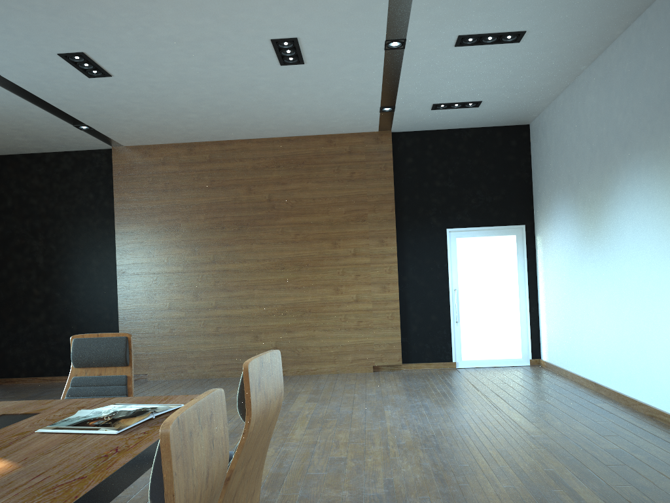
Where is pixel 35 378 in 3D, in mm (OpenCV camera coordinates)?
(-4814, 1602, 9300)

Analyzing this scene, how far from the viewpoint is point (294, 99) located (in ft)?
23.8

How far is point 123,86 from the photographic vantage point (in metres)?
6.57

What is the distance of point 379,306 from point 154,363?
12.0 ft

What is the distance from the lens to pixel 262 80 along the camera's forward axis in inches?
259

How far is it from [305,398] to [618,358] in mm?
3537

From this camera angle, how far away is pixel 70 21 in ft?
16.3

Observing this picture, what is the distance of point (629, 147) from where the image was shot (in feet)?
18.6

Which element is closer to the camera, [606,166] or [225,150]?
[606,166]

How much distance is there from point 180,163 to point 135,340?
287cm

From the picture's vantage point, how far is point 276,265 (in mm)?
9038

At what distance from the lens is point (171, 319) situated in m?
9.12

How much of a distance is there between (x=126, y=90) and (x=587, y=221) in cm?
559

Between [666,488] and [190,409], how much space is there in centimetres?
357

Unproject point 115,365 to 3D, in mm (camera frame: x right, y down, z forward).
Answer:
(-1360, 541, 3590)

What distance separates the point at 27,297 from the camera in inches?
368

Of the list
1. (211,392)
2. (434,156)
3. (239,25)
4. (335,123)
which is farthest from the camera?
(434,156)

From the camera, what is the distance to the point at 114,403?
3.01 metres

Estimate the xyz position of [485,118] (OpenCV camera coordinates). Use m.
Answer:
(2.22, -2.35, 8.53)

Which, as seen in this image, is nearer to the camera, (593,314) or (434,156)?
(593,314)

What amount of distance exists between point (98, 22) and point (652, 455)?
567 cm

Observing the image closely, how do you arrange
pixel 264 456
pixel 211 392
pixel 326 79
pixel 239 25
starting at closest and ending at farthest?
pixel 211 392 < pixel 264 456 < pixel 239 25 < pixel 326 79

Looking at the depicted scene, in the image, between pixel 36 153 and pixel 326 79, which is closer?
pixel 326 79
